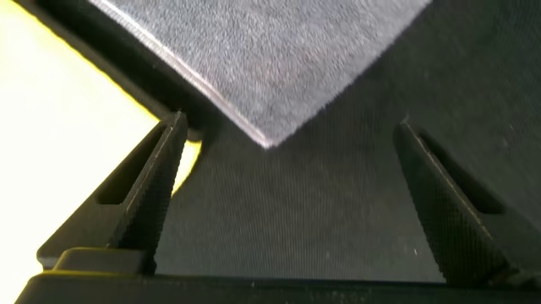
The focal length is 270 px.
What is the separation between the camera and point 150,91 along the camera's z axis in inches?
5.78

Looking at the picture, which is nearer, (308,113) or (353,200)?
(308,113)

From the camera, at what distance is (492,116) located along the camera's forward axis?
0.423 feet

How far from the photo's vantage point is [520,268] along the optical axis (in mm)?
62

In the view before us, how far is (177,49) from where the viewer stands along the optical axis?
133 mm

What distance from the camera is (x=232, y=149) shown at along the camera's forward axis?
15.0 cm

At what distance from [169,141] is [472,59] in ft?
0.44

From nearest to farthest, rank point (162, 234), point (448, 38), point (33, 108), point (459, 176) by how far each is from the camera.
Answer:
point (459, 176), point (448, 38), point (33, 108), point (162, 234)

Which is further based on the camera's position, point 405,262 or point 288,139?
point 405,262

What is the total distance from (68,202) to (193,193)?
0.289 ft

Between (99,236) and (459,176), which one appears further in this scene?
(459,176)

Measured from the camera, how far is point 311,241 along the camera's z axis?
17.4cm

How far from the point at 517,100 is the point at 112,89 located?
19.7 centimetres

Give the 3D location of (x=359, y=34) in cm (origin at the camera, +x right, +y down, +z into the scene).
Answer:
(4.2, -5.1, 11.9)

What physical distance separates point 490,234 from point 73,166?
201 millimetres

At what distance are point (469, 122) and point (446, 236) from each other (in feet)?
0.24

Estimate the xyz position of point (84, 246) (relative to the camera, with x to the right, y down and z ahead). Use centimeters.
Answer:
(-4.3, 2.3, 6.5)

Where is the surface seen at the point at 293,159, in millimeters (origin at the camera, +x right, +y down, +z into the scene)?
(16, 5, 149)

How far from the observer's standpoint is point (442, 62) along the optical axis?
0.12m

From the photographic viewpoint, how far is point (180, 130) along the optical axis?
113mm

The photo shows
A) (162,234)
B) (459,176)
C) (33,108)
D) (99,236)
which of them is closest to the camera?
(99,236)

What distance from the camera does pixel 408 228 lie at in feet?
0.53

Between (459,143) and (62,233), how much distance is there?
0.17 m
